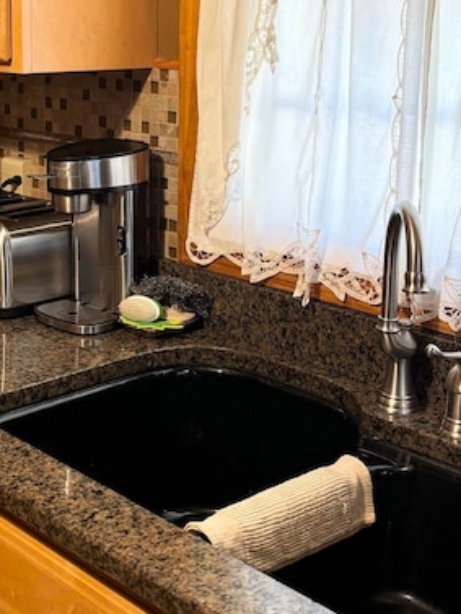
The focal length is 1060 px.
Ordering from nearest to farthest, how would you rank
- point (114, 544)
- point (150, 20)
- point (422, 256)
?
point (114, 544) < point (422, 256) < point (150, 20)

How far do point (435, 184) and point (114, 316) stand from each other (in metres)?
0.66

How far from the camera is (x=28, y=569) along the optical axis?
53.8 inches

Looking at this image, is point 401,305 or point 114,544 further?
point 401,305

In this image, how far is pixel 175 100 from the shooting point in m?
2.00

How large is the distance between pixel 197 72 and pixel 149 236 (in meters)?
0.37

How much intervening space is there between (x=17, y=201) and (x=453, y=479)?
1079mm

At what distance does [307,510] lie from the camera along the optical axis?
54.9 inches

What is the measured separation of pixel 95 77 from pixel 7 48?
0.99 feet

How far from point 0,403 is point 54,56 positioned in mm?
655

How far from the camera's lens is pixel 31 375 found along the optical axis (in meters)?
1.70

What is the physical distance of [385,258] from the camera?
1542mm

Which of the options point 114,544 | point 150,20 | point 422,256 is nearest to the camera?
point 114,544

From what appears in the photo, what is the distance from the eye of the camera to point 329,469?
1473 mm

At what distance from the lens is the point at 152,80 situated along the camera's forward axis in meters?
2.03

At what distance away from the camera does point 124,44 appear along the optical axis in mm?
1978

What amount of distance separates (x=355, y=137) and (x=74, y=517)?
75 cm

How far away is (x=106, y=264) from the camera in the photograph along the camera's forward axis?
6.52 feet

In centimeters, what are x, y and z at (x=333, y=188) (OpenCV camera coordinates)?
(16, -19, 172)

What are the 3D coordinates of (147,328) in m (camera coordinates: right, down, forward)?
(-0.15, 0.04, 1.92)

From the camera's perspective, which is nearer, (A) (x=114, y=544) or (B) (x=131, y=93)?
(A) (x=114, y=544)

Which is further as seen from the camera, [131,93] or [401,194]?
[131,93]

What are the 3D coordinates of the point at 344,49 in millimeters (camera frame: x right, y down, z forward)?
(180, -405, 1667)
